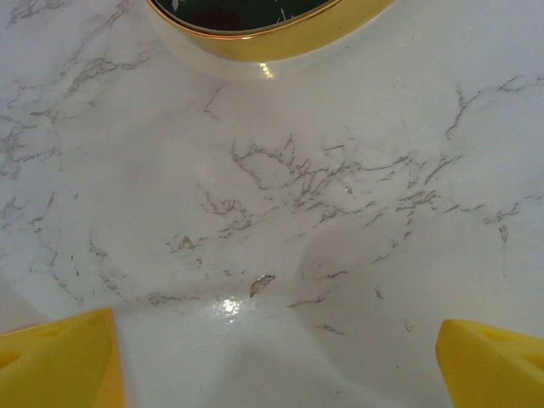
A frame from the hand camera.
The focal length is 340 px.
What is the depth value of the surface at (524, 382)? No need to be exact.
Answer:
~6 cm
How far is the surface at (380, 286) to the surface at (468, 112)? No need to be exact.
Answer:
~7 cm
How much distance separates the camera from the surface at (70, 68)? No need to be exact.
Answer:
~21 cm
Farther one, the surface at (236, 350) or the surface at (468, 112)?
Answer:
the surface at (236, 350)
